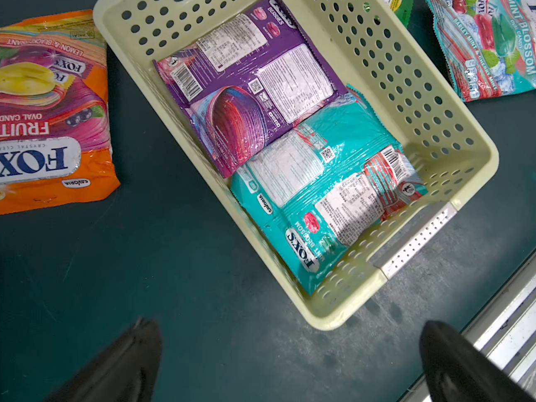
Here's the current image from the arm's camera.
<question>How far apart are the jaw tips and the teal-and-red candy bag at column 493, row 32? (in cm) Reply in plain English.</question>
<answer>It measures 39.4 cm.</answer>
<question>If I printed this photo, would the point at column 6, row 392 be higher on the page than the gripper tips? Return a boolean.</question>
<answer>False.</answer>
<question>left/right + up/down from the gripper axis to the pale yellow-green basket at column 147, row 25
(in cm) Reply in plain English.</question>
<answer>Shift 12.8 cm to the left and 9.0 cm up.</answer>
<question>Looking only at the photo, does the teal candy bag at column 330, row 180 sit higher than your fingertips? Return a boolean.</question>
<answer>True.</answer>
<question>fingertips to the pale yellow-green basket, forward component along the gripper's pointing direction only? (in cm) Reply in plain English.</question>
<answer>21.8 cm more.</answer>
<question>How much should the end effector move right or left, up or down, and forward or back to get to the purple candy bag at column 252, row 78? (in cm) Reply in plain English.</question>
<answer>3.8 cm to the left, 4.6 cm up and 22.6 cm forward.</answer>
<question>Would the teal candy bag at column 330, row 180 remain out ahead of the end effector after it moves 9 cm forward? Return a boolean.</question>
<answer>true</answer>
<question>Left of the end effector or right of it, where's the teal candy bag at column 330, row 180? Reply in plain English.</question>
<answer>Going by the photo, right.</answer>
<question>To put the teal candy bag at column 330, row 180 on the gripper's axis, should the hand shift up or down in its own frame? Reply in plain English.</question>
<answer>To aim directly at the teal candy bag at column 330, row 180, the end effector must shift, in its own frame, down.</answer>
